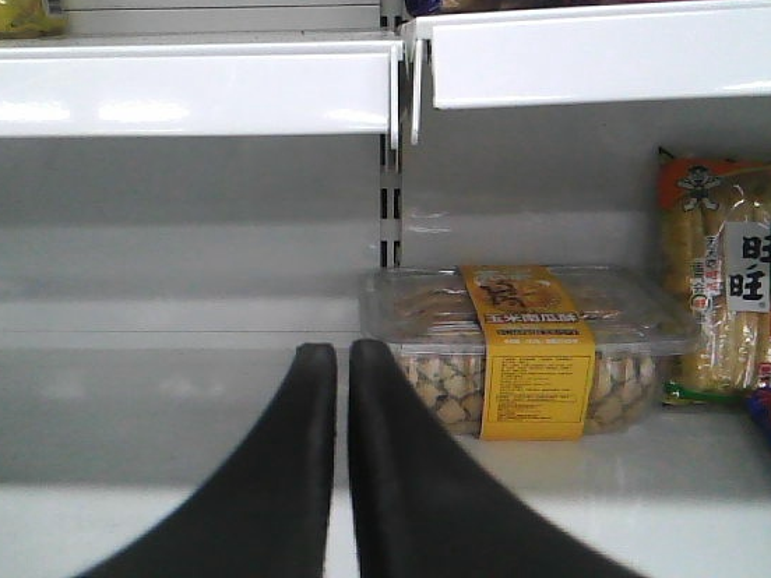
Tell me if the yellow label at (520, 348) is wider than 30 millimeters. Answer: Yes.
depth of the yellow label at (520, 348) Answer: 468 millimeters.
